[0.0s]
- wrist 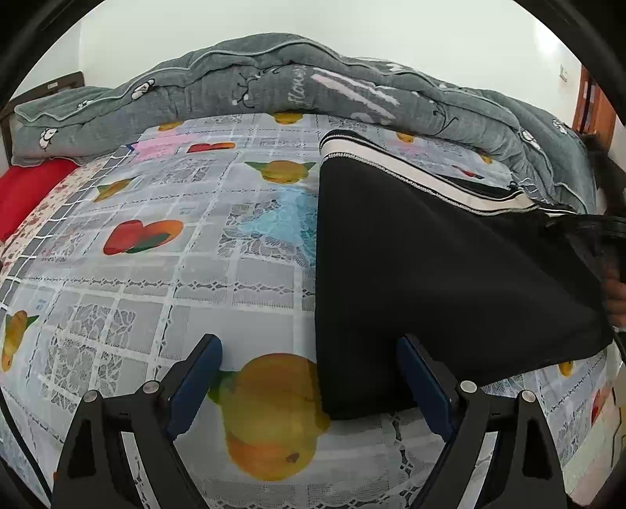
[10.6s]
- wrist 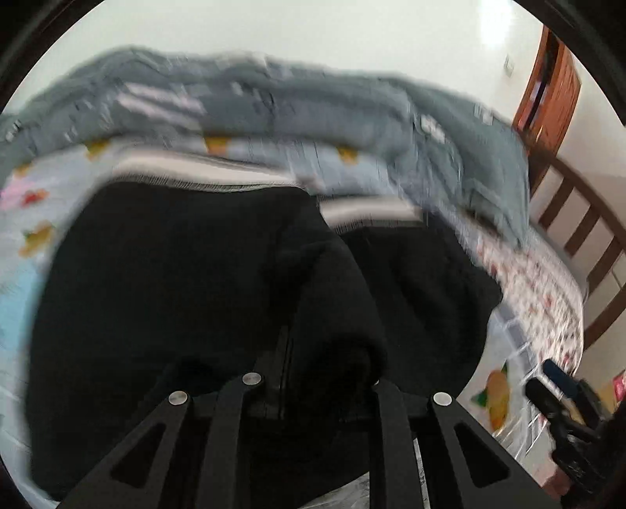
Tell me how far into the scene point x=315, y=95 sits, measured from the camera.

Looks like 337 mm.

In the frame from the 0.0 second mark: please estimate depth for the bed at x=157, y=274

Estimated at 141 mm.

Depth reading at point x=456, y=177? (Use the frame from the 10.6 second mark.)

Roughly 437 mm from the viewpoint.

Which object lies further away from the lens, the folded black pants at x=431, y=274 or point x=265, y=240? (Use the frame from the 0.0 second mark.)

Point x=265, y=240 is further away.

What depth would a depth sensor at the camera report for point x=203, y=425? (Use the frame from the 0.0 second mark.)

I'd estimate 86 mm.

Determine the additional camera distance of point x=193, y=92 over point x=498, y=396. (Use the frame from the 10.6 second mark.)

Around 132 mm, I think.

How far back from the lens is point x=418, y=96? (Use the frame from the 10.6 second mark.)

The camera is 460 mm from point x=418, y=96.

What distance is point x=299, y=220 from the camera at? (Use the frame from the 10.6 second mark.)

161 mm.

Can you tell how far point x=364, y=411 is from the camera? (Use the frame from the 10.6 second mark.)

70 mm or so.

